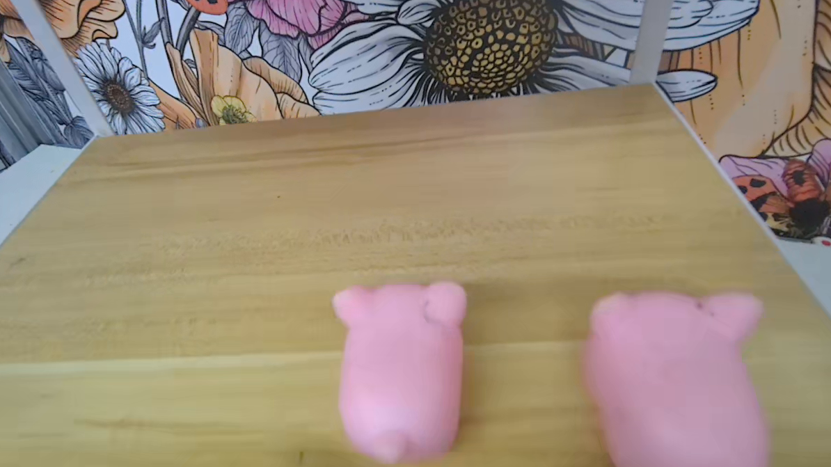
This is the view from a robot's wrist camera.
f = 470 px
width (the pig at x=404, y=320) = 3cm.
